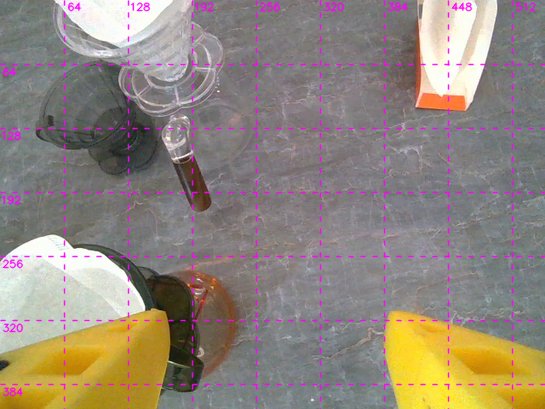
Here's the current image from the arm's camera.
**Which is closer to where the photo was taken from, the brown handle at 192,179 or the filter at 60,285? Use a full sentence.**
Weighing the brown handle at 192,179 against the filter at 60,285 for camera distance, the nearer is the filter.

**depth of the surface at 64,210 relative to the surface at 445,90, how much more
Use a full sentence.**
The extra depth of the surface at 64,210 over the surface at 445,90 is 6.0 cm.

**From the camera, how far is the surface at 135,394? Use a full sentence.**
The depth at the surface at 135,394 is 7.3 cm.

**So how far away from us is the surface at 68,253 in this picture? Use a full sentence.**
The depth of the surface at 68,253 is 18.5 cm.

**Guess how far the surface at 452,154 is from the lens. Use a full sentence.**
The camera sees the surface at 452,154 at a depth of 34.9 cm.

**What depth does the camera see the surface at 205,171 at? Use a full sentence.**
The depth at the surface at 205,171 is 38.6 cm.

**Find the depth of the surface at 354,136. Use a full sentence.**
The surface at 354,136 appears at a camera distance of 37.3 cm.

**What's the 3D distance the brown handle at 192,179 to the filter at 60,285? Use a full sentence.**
The 3D distance between the brown handle at 192,179 and the filter at 60,285 comes to 14.2 cm.

